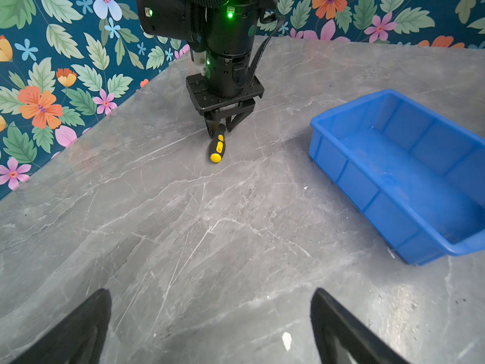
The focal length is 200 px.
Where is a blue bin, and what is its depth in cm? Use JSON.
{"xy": [415, 170], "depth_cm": 28.0}
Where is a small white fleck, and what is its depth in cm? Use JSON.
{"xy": [286, 340], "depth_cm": 20.0}
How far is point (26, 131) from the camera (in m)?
0.417
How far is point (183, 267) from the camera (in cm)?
25.8
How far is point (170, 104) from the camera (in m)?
0.492
